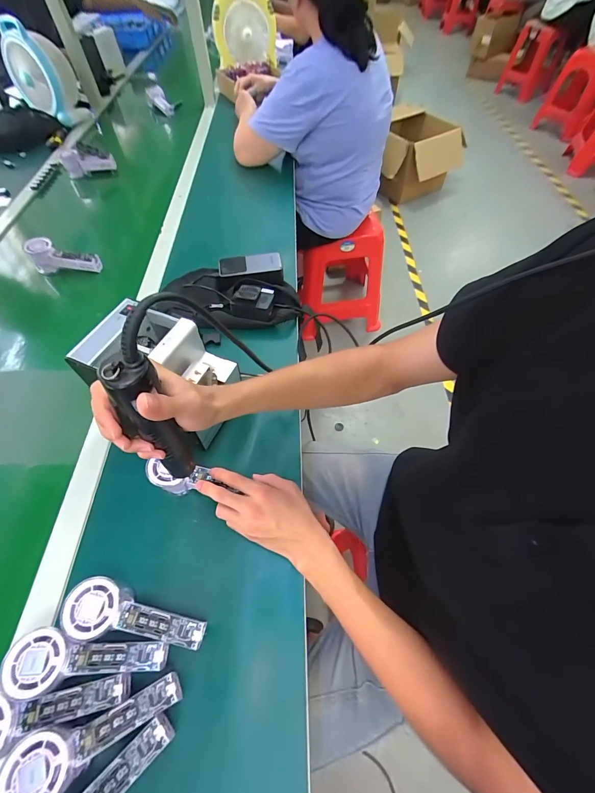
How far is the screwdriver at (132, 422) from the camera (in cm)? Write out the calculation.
Edge pixels: (119, 358), (174, 477)
True span across the view ≈ 12.5 cm
Apparent span = √((174 - 119)² + (477 - 358)²) = 131 px
Focal length ≈ 330 px
Depth = focal length · true span / apparent span = 330 · 12.5 / 131 = 31.5 cm
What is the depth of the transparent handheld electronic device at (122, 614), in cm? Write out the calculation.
Edge pixels: (61, 610), (206, 623)
True span across the view ≈ 16.3 cm
Apparent span = √((206 - 61)² + (623 - 610)²) = 146 px
Depth = focal length · true span / apparent span = 330 · 16.3 / 146 = 36.8 cm
